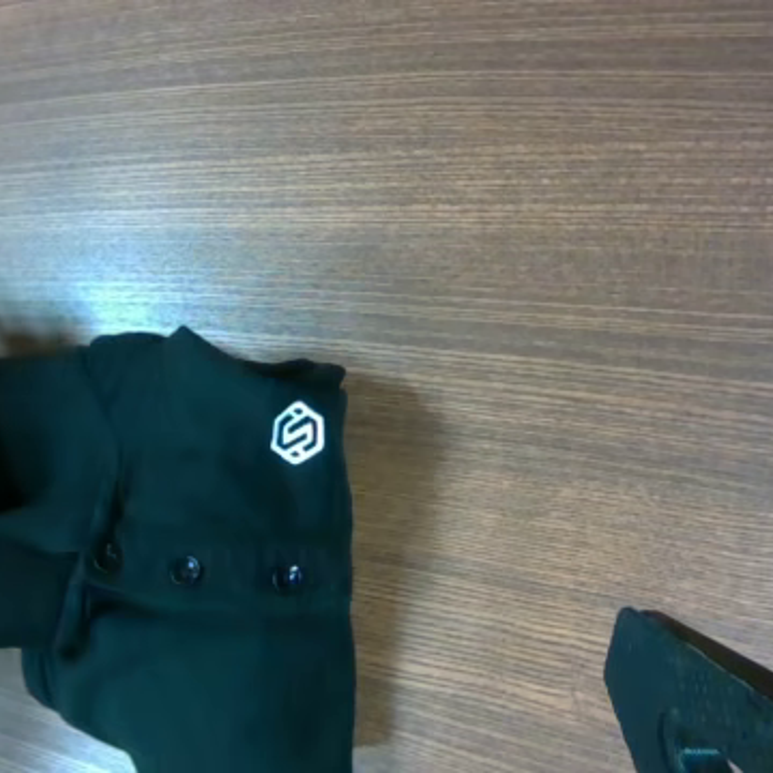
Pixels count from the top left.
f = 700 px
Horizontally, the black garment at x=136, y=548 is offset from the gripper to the left.
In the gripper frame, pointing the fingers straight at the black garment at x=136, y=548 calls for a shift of 67 mm to the left and 119 mm down.
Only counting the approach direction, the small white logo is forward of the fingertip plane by 180 mm.
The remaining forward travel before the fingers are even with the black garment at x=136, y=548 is 173 mm.
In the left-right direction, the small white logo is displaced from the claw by 3 mm to the right.
